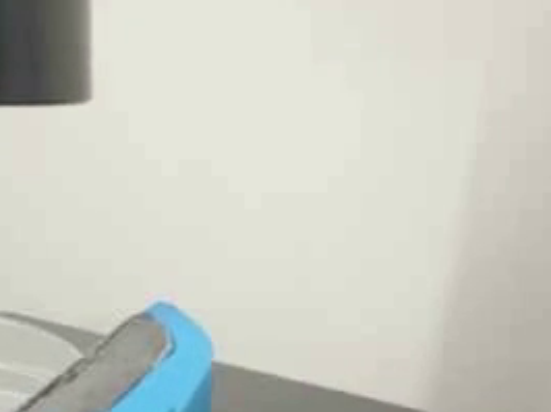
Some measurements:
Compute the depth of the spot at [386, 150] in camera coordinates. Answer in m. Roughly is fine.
0.32 meters
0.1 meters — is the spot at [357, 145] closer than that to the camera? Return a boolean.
False
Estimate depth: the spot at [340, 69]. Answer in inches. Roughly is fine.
12 inches
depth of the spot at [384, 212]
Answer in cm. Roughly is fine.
32 centimeters
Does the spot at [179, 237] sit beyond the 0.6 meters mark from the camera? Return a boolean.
False
